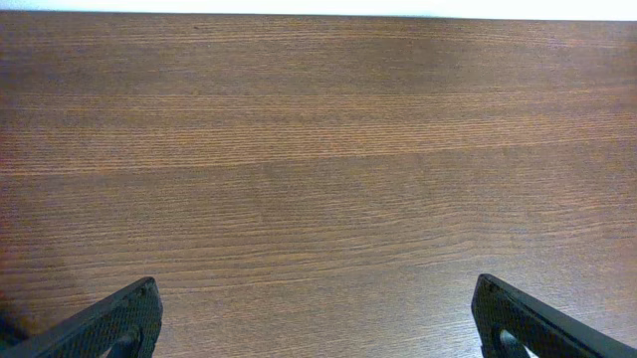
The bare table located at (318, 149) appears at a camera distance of 300 mm.
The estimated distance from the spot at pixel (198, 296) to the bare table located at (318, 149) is 162 mm.
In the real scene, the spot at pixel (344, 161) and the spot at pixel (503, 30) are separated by 243 mm, point to point.
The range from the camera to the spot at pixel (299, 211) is 286 mm.
